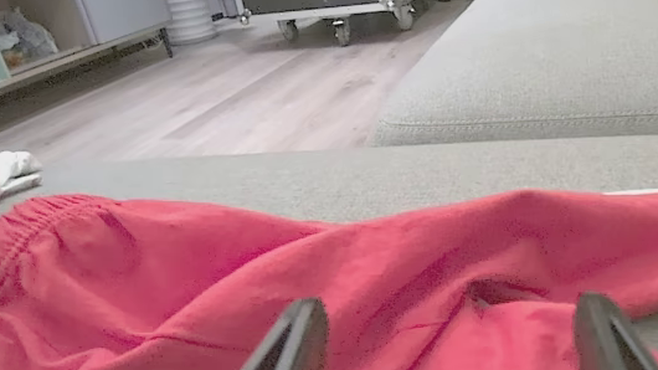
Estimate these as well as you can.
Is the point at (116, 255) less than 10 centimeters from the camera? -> No
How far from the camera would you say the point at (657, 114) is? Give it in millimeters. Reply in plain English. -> Measured from the camera, the point at (657, 114) is 569 millimeters away.
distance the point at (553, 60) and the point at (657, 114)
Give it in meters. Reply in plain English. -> The segment joining the point at (553, 60) and the point at (657, 114) has a length of 0.156 meters.
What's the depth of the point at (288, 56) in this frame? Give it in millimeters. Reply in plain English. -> Measured from the camera, the point at (288, 56) is 2829 millimeters away.
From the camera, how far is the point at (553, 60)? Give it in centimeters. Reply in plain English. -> The distance from the camera to the point at (553, 60) is 69.1 centimeters.
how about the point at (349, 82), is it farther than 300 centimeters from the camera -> No
